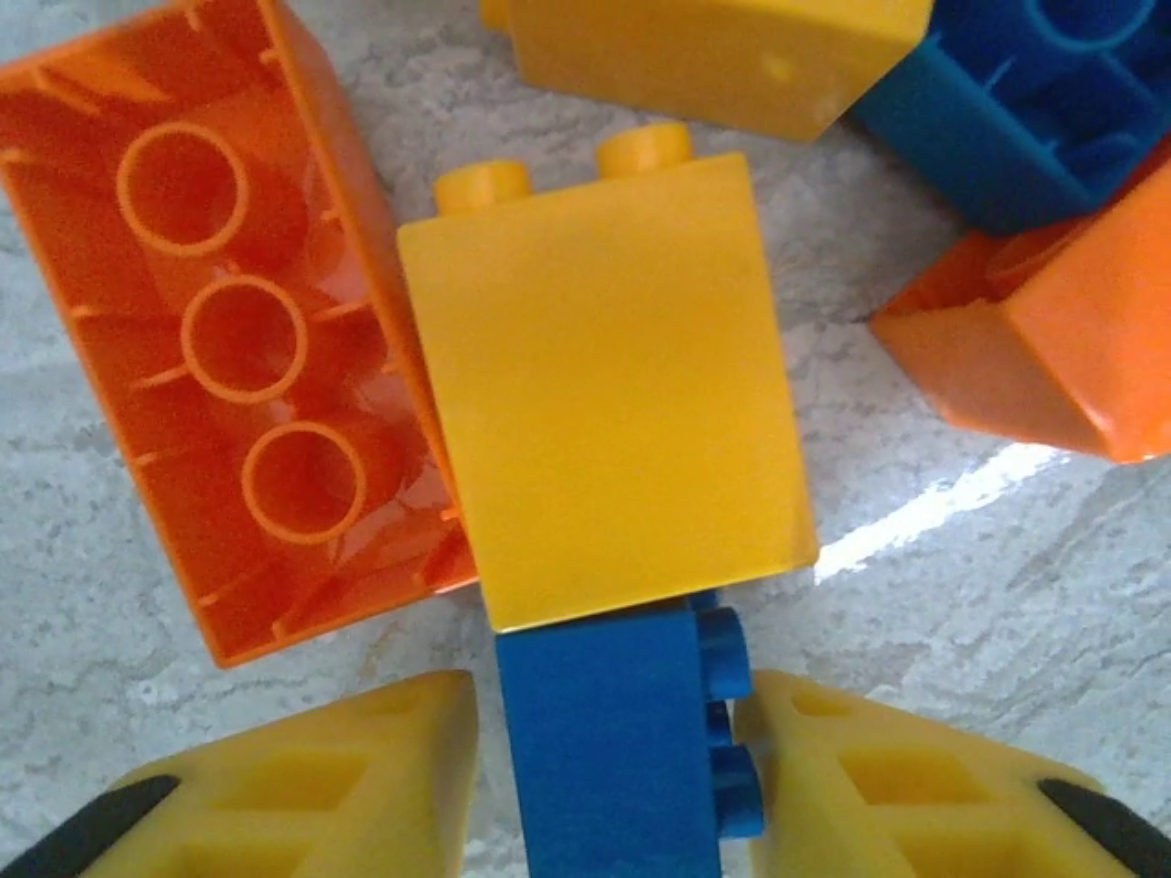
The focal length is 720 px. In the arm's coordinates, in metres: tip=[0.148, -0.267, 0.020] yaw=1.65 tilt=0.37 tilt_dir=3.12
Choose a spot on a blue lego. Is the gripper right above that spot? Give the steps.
Blue lego: at (635, 781)
Spot straight below the gripper: (604, 710)
Offset right in the picture ≈ 0.003 m
Offset up in the picture ≈ 0.002 m
Picture right, in the arm's axes = (cos(yaw), sin(yaw)) = (cos(1.65), sin(1.65)) = (-0.079, 0.997)
Picture up, in the arm's axes = (-sin(yaw), cos(yaw)) = (-0.997, -0.079)
Move = offset right · picture right + offset up · picture up = 0.003 · (-0.079, 0.997) + 0.002 · (-0.997, -0.079) = (-0.002, 0.003) m
Target = tip + move = (0.148, -0.267) + (-0.002, 0.003) = (0.146, -0.264) m
Distance to move = √((-0.002)² + 0.003²) = 0.004 m
Lined up (within 0.02 m)? 0.004 < 0.02, so yes
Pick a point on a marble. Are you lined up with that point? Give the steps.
Marble: at (985, 593)
Spot straight below the gripper: (604, 710)
Offset right in the picture ≈ 0.054 m
Offset up in the picture ≈ 0.013 m
Picture right, in the arm's axes = (cos(yaw), sin(yaw)) = (cos(1.65), sin(1.65)) = (-0.079, 0.997)
Picture up, in the arm's axes = (-sin(yaw), cos(yaw)) = (-0.997, -0.079)
Move = offset right · picture right + offset up · picture up = 0.054 · (-0.079, 0.997) + 0.013 · (-0.997, -0.079) = (-0.017, 0.053) m
Target = tip + move = (0.148, -0.267) + (-0.017, 0.053) = (0.131, -0.214) m
Distance to move = √((-0.017)² + 0.053²) = 0.056 m
Lined up (within 0.02 m)? 0.056 ≥ 0.02, so no
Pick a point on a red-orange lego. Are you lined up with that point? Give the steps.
Red-orange lego: at (193, 183)
Spot straight below the gripper: (604, 710)
Offset right in the picture ≈ -0.046 m
Offset up in the picture ≈ 0.065 m
Picture right, in the arm's axes = (cos(yaw), sin(yaw)) = (cos(1.65), sin(1.65)) = (-0.079, 0.997)
Picture up, in the arm's axes = (-sin(yaw), cos(yaw)) = (-0.997, -0.079)
Move = offset right · picture right + offset up · picture up = -0.046 · (-0.079, 0.997) + 0.065 · (-0.997, -0.079) = (-0.061, -0.051) m
Target = tip + move = (0.148, -0.267) + (-0.061, -0.051) = (0.087, -0.318) m
Distance to move = √((-0.061)² + (-0.051)²) = 0.080 m
Lined up (within 0.02 m)? 0.080 ≥ 0.02, so no
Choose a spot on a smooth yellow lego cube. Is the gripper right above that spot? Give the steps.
Smooth yellow lego cube: at (595, 319)
Spot straight below the gripper: (604, 710)
Offset right in the picture ≈ -0.001 m
Offset up in the picture ≈ 0.048 m
Picture right, in the arm's axes = (cos(yaw), sin(yaw)) = (cos(1.65), sin(1.65)) = (-0.079, 0.997)
Picture up, in the arm's axes = (-sin(yaw), cos(yaw)) = (-0.997, -0.079)
Move = offset right · picture right + offset up · picture up = -0.001 · (-0.079, 0.997) + 0.048 · (-0.997, -0.079) = (-0.048, -0.005) m
Target = tip + move = (0.148, -0.267) + (-0.048, -0.005) = (0.100, -0.272) m
Distance to move = √((-0.048)² + (-0.005)²) = 0.048 m
Lined up (within 0.02 m)? 0.048 ≥ 0.02, so no
